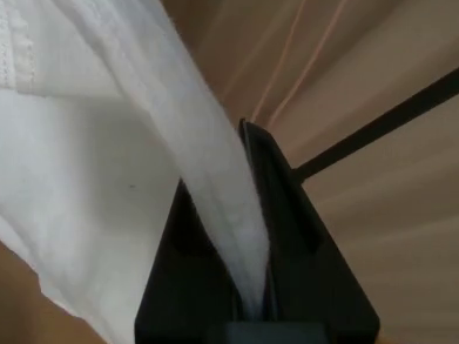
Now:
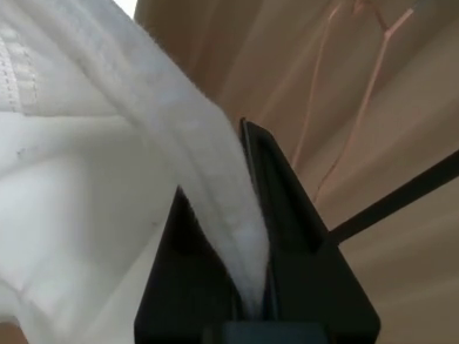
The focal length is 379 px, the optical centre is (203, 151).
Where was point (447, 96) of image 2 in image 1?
[423, 49]
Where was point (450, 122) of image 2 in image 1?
[423, 75]
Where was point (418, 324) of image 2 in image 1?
[374, 269]
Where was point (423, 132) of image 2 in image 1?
[396, 83]
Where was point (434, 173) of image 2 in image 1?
[389, 116]
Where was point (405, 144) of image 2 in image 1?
[378, 95]
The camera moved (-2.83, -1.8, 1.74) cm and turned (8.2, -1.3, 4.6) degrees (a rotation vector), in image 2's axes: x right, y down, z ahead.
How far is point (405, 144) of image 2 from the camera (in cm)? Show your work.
In image 1: (378, 95)
Lens distortion: small
Corrected for the turn = (378, 95) rotated by (-8.2, 1.3, -4.6) degrees = (383, 135)
Shift in x = 383 - 405 = -22 px
Pixels from centre = 383 - 203 = 180 px
Depth = (focal length * move right - pixels from centre * move ahead) / shift = (379 * (-2.83) - 180 * 1.74) / (-22) = (-1072.57 - 313.2) / (-22) = -1385.77 / (-22) = 63.0 cm
